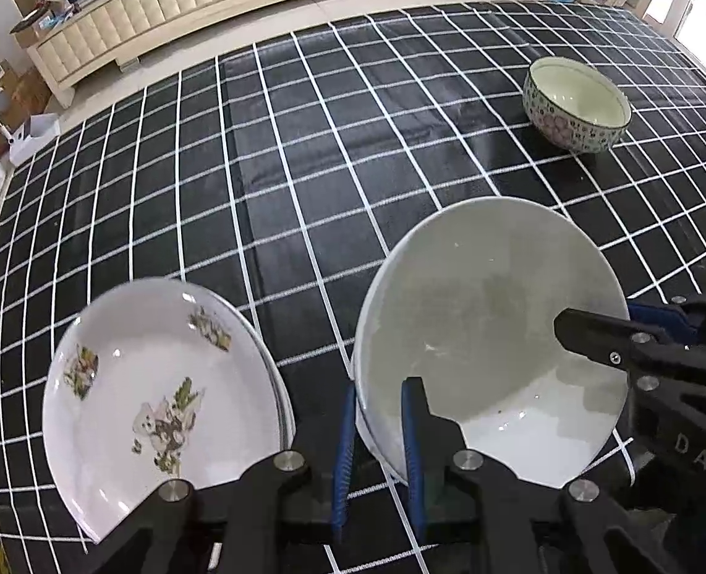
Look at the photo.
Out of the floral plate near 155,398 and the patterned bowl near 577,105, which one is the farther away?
the patterned bowl

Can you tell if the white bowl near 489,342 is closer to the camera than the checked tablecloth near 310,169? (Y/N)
Y

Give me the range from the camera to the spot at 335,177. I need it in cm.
29.7 cm

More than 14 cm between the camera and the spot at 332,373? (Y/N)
Y

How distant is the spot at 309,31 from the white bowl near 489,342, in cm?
44.2 cm

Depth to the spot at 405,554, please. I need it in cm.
18.2 cm

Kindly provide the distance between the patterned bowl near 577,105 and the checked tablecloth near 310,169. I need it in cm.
27.3 cm

